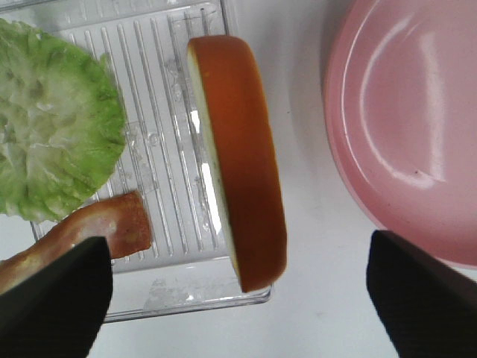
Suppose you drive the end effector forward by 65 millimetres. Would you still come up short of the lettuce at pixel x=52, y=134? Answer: yes
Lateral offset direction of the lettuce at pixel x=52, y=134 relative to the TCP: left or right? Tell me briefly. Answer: Measured against the claw, the lettuce at pixel x=52, y=134 lies left.
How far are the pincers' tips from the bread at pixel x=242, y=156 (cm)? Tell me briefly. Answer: Measured at the fingertips, my distance to the bread at pixel x=242, y=156 is 3.5 centimetres.
